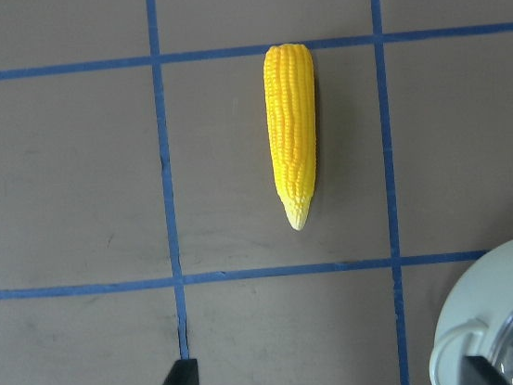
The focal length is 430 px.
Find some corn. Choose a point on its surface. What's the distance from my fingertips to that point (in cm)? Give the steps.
Where the fingertips would meet: pixel (326, 367), depth ≈ 16.0 cm
Corn: pixel (288, 83), depth ≈ 39.1 cm
Forward = object depth − fingertip depth = 39.1 − 16.0 = 23.1 cm
Right of the fingertips ≈ -1.7 cm
Down from the fingertips ≈ -17.4 cm
Distance = √(forward² + right² + down²) = √(23.1² + (-1.7)² + (-17.4)²) = 29.0 cm
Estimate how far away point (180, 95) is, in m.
0.434
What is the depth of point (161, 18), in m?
0.430
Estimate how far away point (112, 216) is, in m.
0.440
